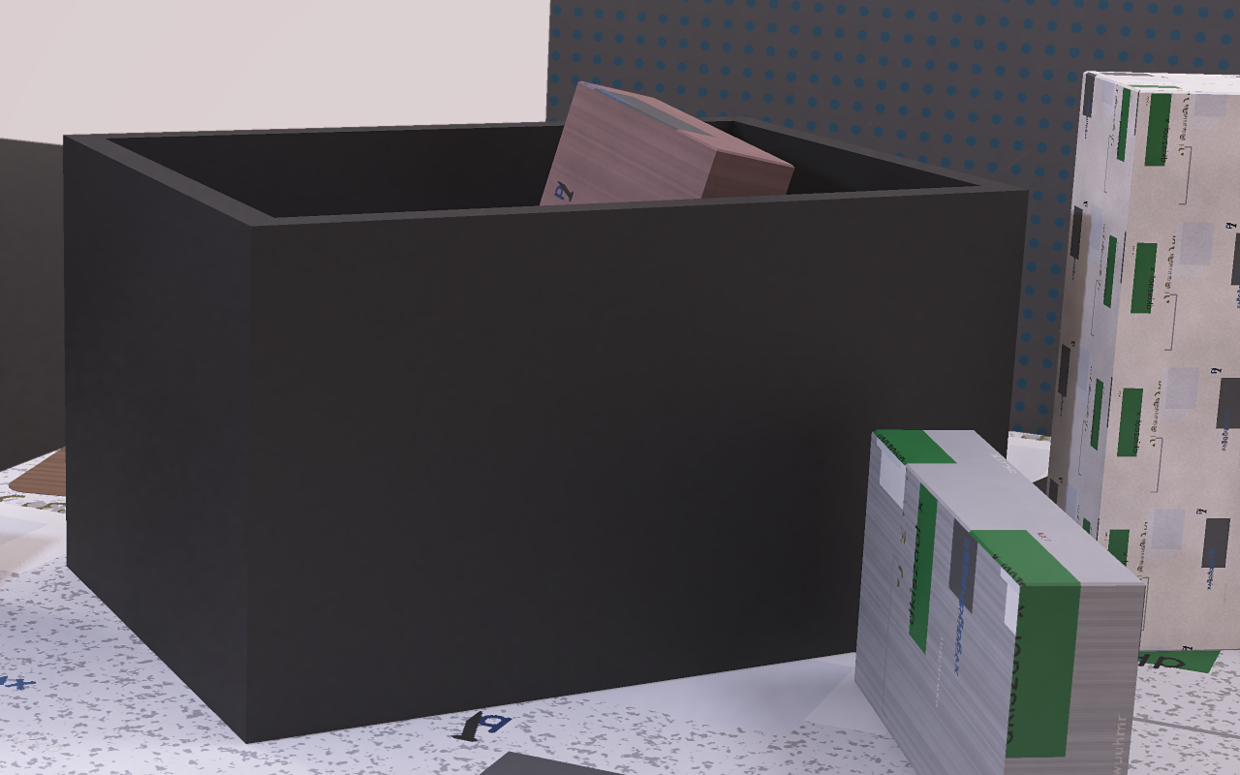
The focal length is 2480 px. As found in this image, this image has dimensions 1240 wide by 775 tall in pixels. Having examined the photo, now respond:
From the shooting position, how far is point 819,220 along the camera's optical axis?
34.03 inches

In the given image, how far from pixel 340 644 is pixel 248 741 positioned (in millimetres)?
43

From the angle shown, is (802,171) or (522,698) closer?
(522,698)

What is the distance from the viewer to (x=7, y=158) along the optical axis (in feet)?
20.62

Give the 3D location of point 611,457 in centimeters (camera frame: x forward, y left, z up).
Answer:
(84.6, 0.3, -2.4)

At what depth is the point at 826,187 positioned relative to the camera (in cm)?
100.0

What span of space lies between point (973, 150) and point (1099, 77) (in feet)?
2.00

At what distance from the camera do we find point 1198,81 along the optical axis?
914 mm

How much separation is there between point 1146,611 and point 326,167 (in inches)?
14.11

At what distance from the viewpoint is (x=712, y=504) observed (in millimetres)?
870

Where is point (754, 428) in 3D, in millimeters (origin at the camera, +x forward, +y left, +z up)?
(871, -47, -14)

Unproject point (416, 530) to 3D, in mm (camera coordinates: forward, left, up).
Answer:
(815, 67, -47)

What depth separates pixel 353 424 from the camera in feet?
2.61

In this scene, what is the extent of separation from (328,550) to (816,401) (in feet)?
0.62

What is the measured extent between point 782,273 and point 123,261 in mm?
233

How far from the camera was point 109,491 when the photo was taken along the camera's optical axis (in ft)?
3.00

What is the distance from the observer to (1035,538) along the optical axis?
74.4cm

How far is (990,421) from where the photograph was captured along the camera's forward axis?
92.2cm

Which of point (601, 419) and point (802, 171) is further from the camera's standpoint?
point (802, 171)

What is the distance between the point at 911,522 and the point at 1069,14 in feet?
2.45
